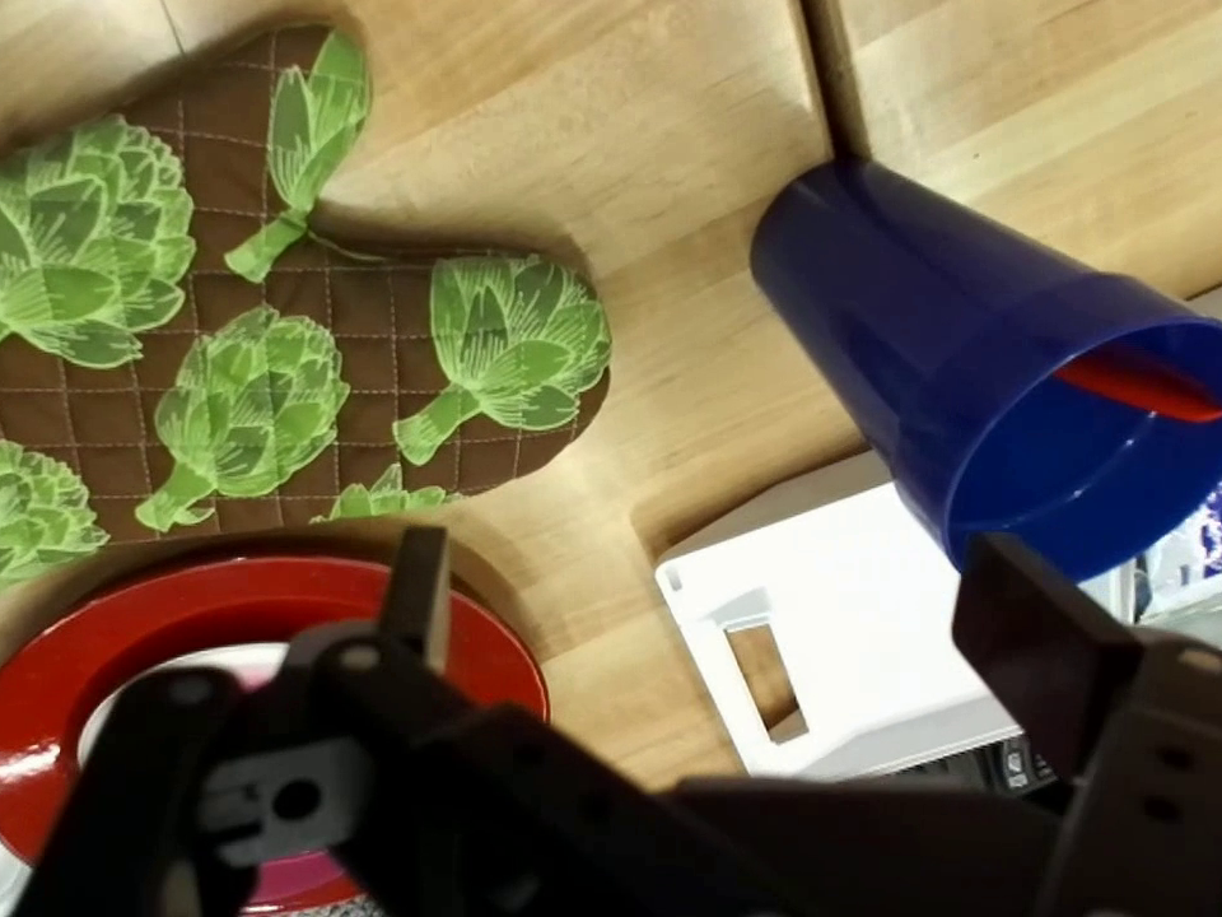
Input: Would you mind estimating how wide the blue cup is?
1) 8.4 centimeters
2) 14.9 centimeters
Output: 1
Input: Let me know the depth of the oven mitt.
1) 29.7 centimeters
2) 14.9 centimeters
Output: 1
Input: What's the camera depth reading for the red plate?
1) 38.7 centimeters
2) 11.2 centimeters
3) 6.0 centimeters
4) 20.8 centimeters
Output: 1
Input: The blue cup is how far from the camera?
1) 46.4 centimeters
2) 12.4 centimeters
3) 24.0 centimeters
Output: 3
